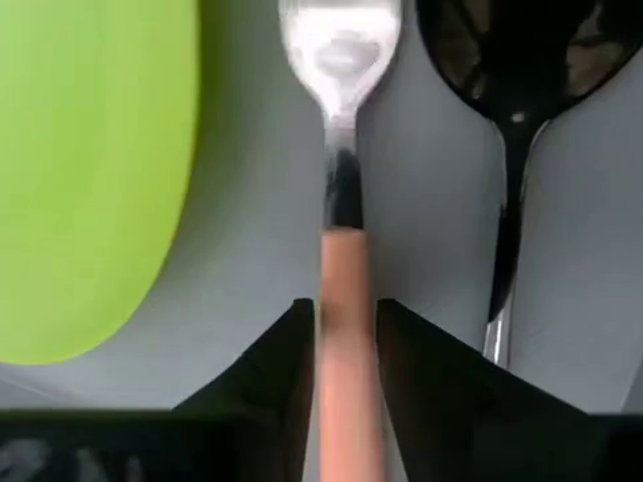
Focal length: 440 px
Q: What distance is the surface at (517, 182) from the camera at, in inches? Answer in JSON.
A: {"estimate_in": 3.3}
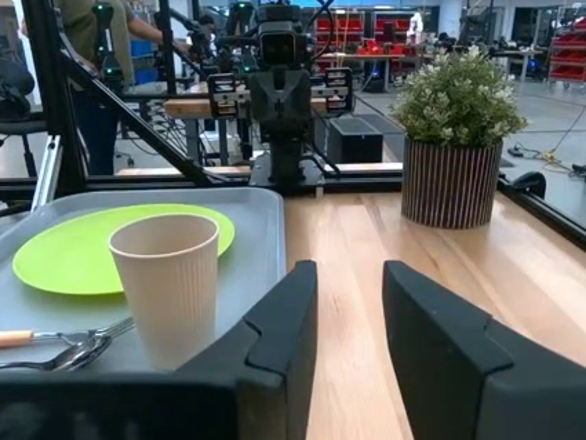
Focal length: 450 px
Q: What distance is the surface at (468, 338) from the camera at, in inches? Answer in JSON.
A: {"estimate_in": 2.7}
